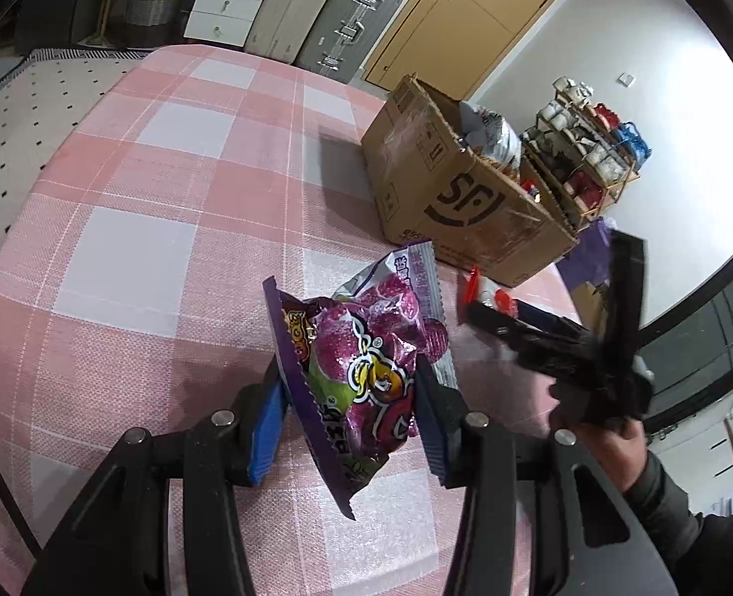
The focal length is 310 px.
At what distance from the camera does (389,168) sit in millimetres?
272

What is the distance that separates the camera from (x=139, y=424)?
0.326ft

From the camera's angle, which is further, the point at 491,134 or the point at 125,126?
the point at 491,134

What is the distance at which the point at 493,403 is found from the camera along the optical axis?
0.782ft

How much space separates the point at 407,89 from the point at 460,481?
0.324m

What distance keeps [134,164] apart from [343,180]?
186 millimetres

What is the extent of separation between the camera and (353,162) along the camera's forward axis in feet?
1.006

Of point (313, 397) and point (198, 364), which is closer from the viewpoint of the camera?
point (313, 397)

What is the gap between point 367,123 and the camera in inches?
15.43

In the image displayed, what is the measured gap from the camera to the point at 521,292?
1.194ft

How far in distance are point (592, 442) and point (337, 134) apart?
1.294 ft

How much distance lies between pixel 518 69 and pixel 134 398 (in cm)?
367.9

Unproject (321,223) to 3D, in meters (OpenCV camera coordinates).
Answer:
(-0.034, -0.056, 0.228)

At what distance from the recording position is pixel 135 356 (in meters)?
0.113

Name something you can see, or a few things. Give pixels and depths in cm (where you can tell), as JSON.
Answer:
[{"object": "purple snack bag", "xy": [359, 372], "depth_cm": 10.5}, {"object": "woven basket", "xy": [154, 3]}, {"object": "pink checked tablecloth", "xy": [159, 192], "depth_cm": 16.2}, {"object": "packet", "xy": [493, 298], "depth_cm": 28.6}, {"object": "cardboard box", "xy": [458, 188], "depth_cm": 21.8}]

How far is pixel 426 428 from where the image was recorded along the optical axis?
0.089 meters

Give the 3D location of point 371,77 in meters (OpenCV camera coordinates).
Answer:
(0.073, -2.016, 2.313)

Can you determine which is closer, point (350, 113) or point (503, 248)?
point (503, 248)
